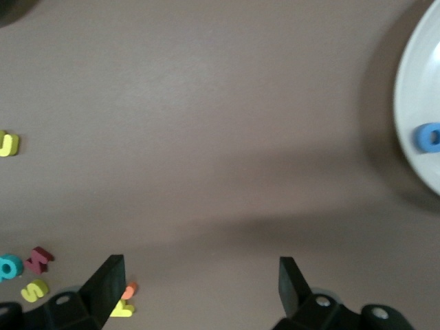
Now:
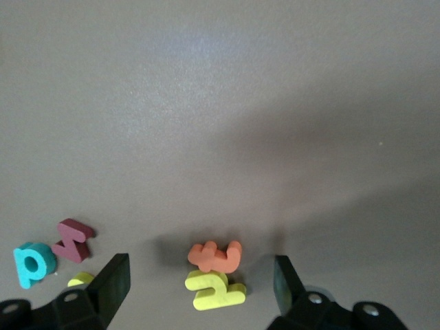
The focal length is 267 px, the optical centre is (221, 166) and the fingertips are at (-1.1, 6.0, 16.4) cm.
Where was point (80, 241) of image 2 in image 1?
[43, 263]
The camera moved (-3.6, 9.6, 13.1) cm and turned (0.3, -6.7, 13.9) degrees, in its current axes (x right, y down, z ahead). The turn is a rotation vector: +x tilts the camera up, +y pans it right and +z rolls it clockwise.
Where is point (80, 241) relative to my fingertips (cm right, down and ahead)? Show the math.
Same point in image 1: (43, 263)
Lens distortion: small
With the camera's turn undone = (43, 263) rotated by (-0.3, 6.7, -13.9) degrees = (111, 293)
Shift in y = 293 - 241 = 52 px
Pixels from centre = 293 - 166 = 127 px
Depth = (focal length * move down - pixels from centre * move ahead) / shift = (267 * 9.6 - 127 * 13.1) / 52 = (2563.2 - 1663.7) / 52 = 899.5 / 52 = 17.3 cm
Right of the camera ~ -9.3 cm
Down from the camera ~ 5.0 cm
From the fingertips = (right, down, depth) - fingertips = (-9.3, 5.0, 17.3) - (-1.1, 6.0, 16.4) = (-8.2, -1.0, 0.9) cm
Between the fingers? no
